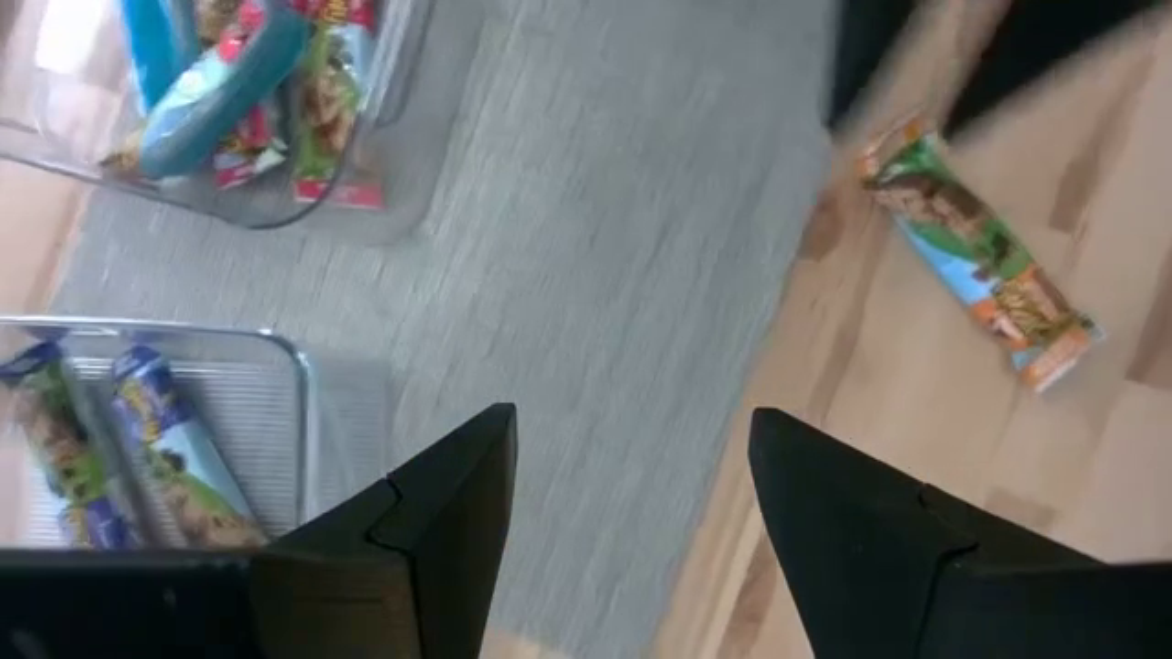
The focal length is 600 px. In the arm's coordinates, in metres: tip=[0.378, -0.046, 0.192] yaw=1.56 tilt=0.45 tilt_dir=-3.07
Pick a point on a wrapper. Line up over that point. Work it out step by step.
Wrapper: pixel (965, 244)
Spot straight below the gripper: (629, 410)
Offset right in the picture ≈ 0.156 m
Offset up in the picture ≈ 0.076 m
Picture right, in the arm's axes = (cos(yaw), sin(yaw)) = (cos(1.56), sin(1.56)) = (0.011, 1.000)
Picture up, in the arm's axes = (-sin(yaw), cos(yaw)) = (-1.000, 0.011)
Move = offset right × picture right + offset up × picture up = 0.156 × (0.011, 1.000) + 0.076 × (-1.000, 0.011) = (-0.074, 0.157) m
New position = tip + move = (0.378, -0.046) + (-0.074, 0.157) = (0.304, 0.111) m
Distance to move = √((-0.074)² + 0.157²) = 0.174 m
Lined up to begin with (within 0.02 m)? 0.174 ≥ 0.02, so no
